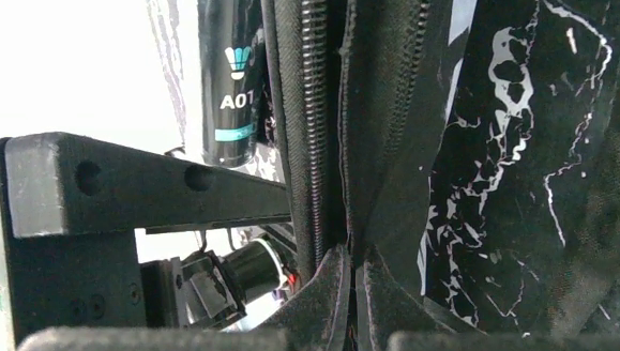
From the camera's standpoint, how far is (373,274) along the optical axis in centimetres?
10.9

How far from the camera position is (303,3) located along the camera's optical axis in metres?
0.092

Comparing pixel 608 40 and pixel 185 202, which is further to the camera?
pixel 608 40

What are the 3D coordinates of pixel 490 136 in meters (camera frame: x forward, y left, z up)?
(0.245, -0.099, 0.022)

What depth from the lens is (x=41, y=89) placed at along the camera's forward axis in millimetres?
643

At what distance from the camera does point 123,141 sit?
722 mm

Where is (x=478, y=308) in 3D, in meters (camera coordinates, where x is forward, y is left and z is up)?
(0.301, -0.114, -0.091)

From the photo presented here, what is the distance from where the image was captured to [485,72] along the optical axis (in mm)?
235

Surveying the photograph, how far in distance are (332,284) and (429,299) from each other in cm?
26.4

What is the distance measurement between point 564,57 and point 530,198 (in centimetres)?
7.7

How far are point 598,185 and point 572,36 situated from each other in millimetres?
69

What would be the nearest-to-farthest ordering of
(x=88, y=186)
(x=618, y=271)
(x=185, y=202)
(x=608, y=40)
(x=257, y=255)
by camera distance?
(x=88, y=186) → (x=185, y=202) → (x=608, y=40) → (x=618, y=271) → (x=257, y=255)

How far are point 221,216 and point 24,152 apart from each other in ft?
0.191

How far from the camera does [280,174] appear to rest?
481 millimetres

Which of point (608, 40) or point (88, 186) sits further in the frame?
point (608, 40)

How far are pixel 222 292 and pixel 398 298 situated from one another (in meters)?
0.422

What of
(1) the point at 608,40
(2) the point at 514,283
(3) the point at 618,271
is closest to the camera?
(1) the point at 608,40

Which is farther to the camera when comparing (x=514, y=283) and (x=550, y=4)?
(x=514, y=283)

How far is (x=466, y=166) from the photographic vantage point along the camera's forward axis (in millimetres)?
267

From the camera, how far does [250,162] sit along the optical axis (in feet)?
1.726

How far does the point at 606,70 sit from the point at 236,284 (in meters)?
0.414

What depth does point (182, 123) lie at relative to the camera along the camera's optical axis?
2.238ft

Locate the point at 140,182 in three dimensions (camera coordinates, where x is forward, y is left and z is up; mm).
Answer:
(130, 45, -2)
